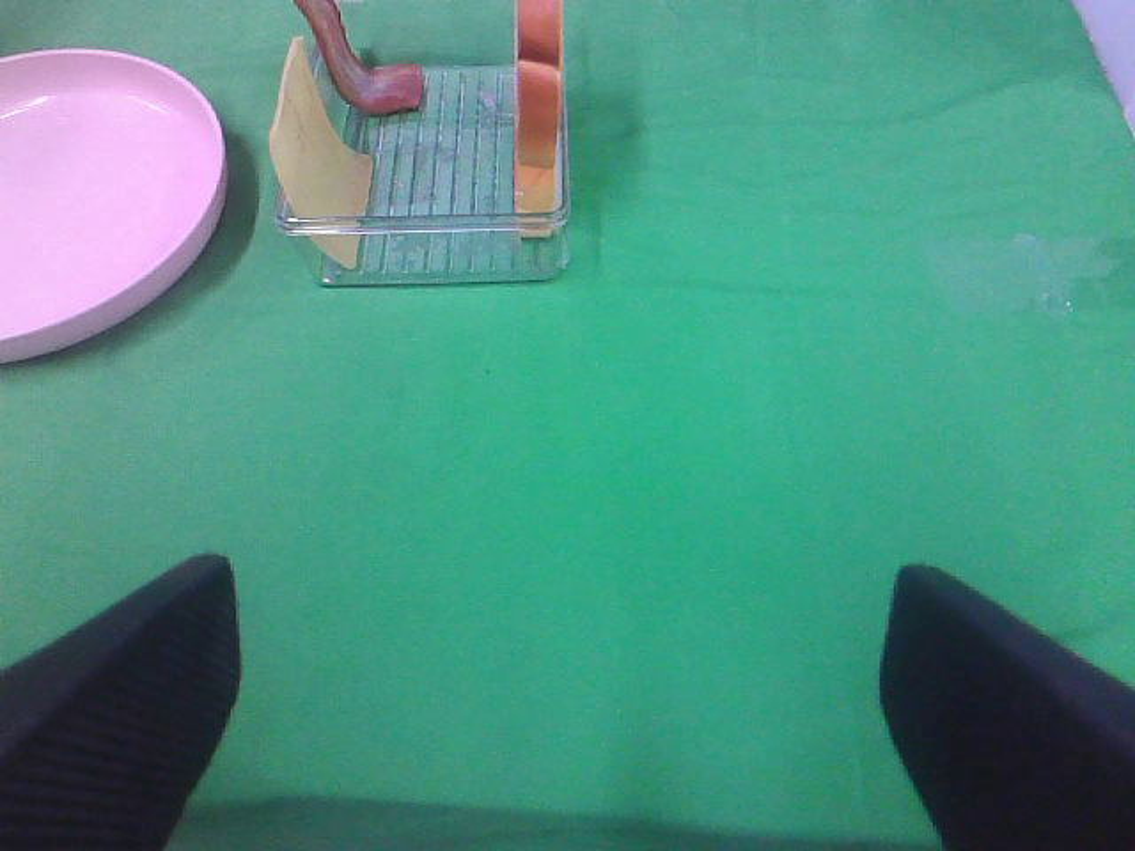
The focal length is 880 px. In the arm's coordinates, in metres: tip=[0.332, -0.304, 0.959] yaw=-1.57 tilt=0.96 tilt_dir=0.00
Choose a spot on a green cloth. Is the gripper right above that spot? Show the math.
Green cloth: at (570, 539)
Where the gripper would land: (552, 848)
Gap right in the picture ~ 0.007 m
Gap up in the picture ~ 0.108 m
Picture right, in the arm's axes = (cos(yaw), sin(yaw)) = (cos(-1.57), sin(-1.57)) = (0.001, -1.000)
Picture up, in the arm's axes = (-sin(yaw), cos(yaw)) = (1.000, 0.001)
Move = gap right * picture right + gap up * picture up = 0.007 * (0.001, -1.000) + 0.108 * (1.000, 0.001) = (0.108, -0.007) m
Target = tip + move = (0.332, -0.304) + (0.108, -0.007) = (0.440, -0.311) m
Length of the move = sqrt(0.108**2 + (-0.007)**2) = 0.108 m
Lined up (within 0.02 m)? 0.108 >= 0.02, so no
